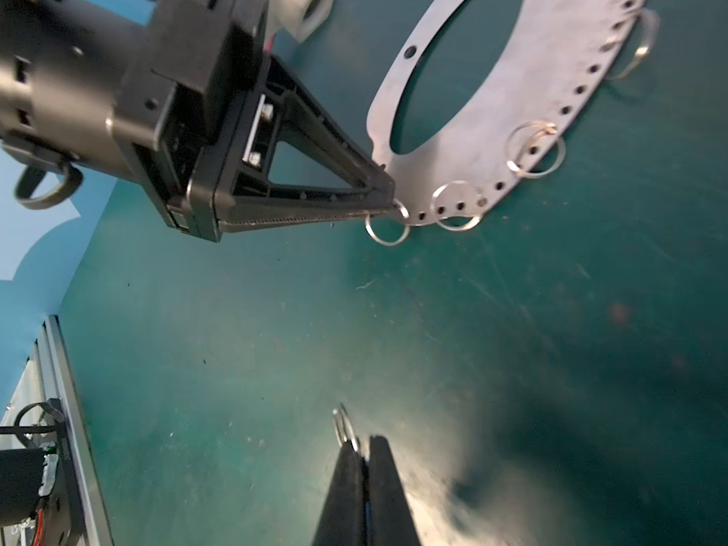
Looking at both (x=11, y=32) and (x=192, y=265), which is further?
(x=192, y=265)

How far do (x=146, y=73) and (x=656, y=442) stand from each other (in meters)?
0.184

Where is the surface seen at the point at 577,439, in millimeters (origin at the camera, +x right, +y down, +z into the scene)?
(71, 51, 119)

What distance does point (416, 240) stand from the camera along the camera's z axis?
6.95 inches

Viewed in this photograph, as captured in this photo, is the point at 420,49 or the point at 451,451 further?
the point at 420,49

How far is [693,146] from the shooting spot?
119mm

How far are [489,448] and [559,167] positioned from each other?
0.108 m

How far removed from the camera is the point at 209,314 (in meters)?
0.276

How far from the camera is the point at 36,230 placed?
52.2cm

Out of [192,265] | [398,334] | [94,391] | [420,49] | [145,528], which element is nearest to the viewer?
[398,334]

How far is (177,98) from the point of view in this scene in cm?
10.5

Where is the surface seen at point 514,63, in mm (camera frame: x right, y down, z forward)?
(74, -97, 168)

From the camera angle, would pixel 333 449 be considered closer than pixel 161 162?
No

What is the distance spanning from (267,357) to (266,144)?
5.16 inches

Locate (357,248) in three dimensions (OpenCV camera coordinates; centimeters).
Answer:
(-0.4, -1.4, 19.9)

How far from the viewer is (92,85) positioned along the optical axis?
11.1cm

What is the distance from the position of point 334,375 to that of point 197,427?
0.420 ft

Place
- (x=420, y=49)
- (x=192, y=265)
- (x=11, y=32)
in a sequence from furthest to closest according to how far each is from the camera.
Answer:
(x=192, y=265) > (x=420, y=49) > (x=11, y=32)

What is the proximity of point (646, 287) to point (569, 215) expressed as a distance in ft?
0.114

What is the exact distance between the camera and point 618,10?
0.143 meters

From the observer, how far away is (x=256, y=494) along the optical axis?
19.9 cm

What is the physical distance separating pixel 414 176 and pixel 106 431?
0.360m

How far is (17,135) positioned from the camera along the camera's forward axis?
0.403ft
